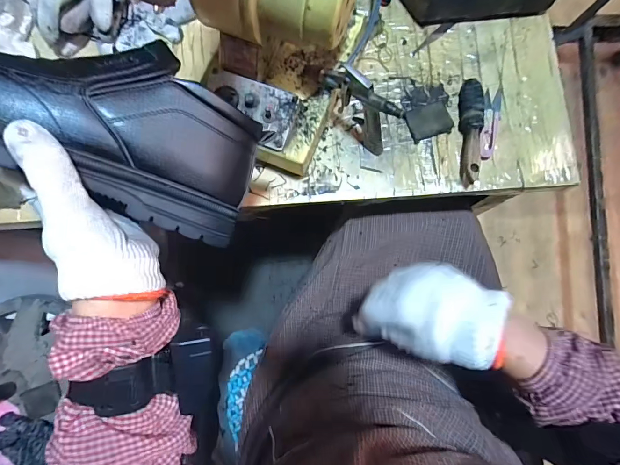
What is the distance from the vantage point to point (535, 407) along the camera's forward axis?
0.288 metres

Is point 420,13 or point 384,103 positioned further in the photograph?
point 420,13

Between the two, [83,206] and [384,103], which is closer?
[83,206]

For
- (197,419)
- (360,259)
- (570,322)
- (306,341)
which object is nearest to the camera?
(306,341)

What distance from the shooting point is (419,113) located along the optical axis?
0.475m

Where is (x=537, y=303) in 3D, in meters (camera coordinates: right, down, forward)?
(0.638, 0.201, 0.991)

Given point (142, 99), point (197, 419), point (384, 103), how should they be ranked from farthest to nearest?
point (197, 419) → point (384, 103) → point (142, 99)

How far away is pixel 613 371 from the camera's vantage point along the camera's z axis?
266 millimetres

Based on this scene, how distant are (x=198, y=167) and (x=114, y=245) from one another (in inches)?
3.83

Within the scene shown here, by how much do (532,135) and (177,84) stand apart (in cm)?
46.0

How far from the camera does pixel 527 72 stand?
494 millimetres

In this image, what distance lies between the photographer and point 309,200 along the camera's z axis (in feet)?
1.534

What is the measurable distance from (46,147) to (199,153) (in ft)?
0.354

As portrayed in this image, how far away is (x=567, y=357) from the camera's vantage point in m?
0.276

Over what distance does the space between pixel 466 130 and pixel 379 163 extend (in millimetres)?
120

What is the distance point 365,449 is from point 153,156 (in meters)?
0.267

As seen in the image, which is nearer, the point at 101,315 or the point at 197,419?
the point at 101,315

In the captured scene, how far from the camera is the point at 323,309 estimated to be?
480mm

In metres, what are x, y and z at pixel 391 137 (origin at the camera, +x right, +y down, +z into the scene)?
(0.111, -0.131, 0.479)

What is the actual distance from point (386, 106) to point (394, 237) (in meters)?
0.199

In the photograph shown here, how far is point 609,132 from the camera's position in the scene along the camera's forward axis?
1020 millimetres

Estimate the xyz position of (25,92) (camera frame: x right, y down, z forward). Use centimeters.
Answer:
(-18.9, -9.3, 21.7)

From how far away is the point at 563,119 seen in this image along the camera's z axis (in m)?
0.489
